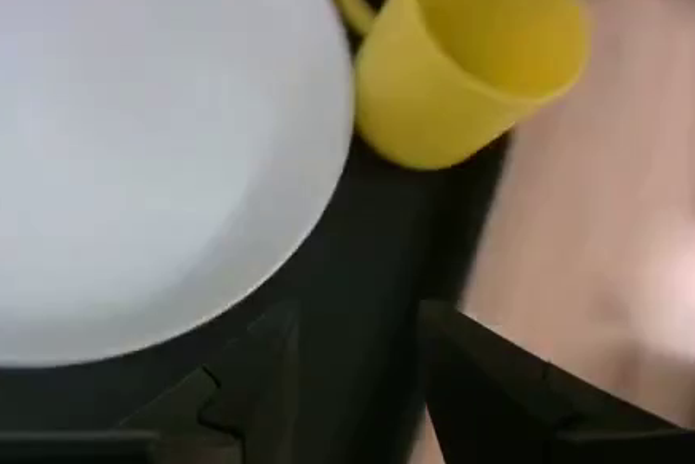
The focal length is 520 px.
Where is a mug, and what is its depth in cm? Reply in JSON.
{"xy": [474, 51], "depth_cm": 25.8}
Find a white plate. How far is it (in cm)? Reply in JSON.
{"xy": [85, 106], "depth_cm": 24.4}
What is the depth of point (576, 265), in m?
0.304
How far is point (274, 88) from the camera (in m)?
0.258
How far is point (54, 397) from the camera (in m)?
0.213
